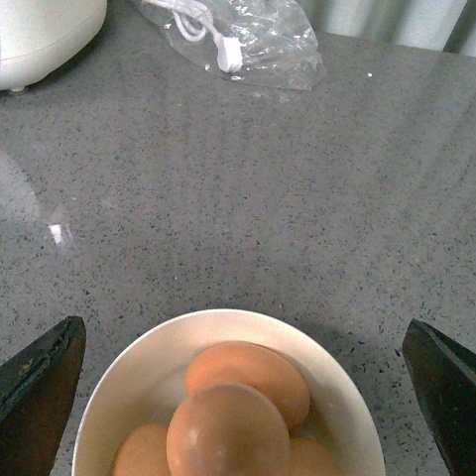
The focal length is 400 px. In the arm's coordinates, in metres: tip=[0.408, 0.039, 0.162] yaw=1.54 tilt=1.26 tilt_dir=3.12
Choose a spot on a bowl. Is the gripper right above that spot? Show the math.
Bowl: at (140, 391)
Going straight down, the gripper lands at: (228, 390)
Gap right in the image ≈ -0.037 m
Gap up in the image ≈ 0.018 m
Image right, in the arm's axes = (cos(yaw), sin(yaw)) = (cos(1.54), sin(1.54)) = (0.031, 1.000)
Image up, in the arm's axes = (-sin(yaw), cos(yaw)) = (-1.000, 0.031)
Move = gap right × image right + gap up × image up = -0.037 × (0.031, 1.000) + 0.018 × (-1.000, 0.031) = (-0.019, -0.036) m
Target = tip + move = (0.408, 0.039) + (-0.019, -0.036) = (0.389, 0.003) m
Distance to move = √((-0.019)² + (-0.036)²) = 0.041 m
Lined up (within 0.02 m)? 0.041 ≥ 0.02, so no
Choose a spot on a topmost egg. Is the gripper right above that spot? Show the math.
Topmost egg: at (243, 362)
Going straight down, the gripper lands at: (228, 390)
Gap right in the image ≈ 0.009 m
Gap up in the image ≈ 0.026 m
Image right, in the arm's axes = (cos(yaw), sin(yaw)) = (cos(1.54), sin(1.54)) = (0.031, 1.000)
Image up, in the arm's axes = (-sin(yaw), cos(yaw)) = (-1.000, 0.031)
Move = gap right × image right + gap up × image up = 0.009 × (0.031, 1.000) + 0.026 × (-1.000, 0.031) = (-0.026, 0.010) m
Target = tip + move = (0.408, 0.039) + (-0.026, 0.010) = (0.382, 0.049) m
Distance to move = √((-0.026)² + 0.010²) = 0.028 m
Lined up (within 0.02 m)? 0.028 ≥ 0.02, so no
